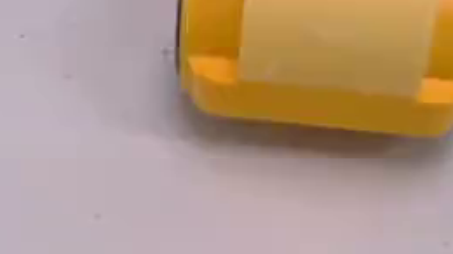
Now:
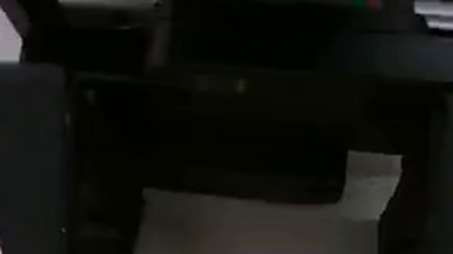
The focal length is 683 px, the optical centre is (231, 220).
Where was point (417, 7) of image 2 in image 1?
out of view
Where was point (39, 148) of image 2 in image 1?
out of view
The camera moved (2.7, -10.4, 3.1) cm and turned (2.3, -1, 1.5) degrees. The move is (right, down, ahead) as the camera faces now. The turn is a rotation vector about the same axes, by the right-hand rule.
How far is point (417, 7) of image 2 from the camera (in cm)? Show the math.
Same point in image 1: out of view, so can't triangulate
Depth ≈ 11.8 cm
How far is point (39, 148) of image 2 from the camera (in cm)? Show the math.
Same point in image 1: out of view, so can't triangulate
Depth ≈ 11.7 cm
